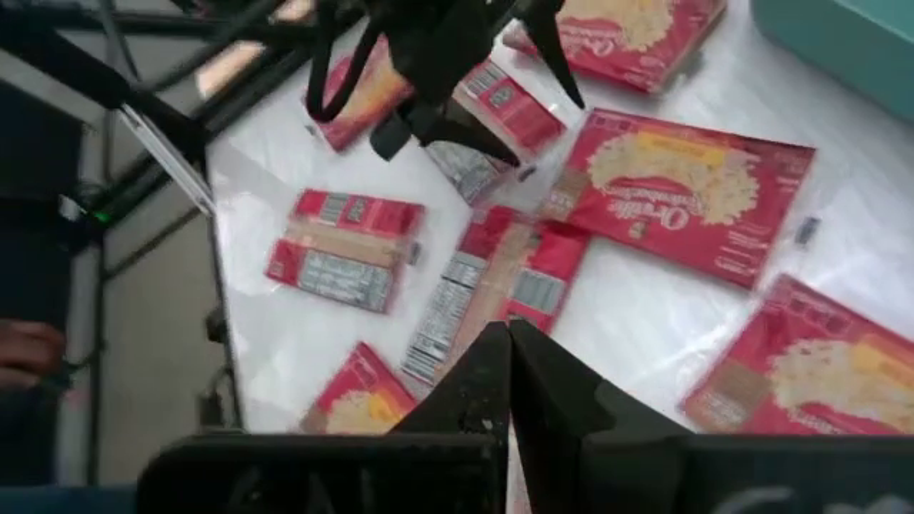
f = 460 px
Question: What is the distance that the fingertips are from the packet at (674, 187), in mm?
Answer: roughly 267 mm

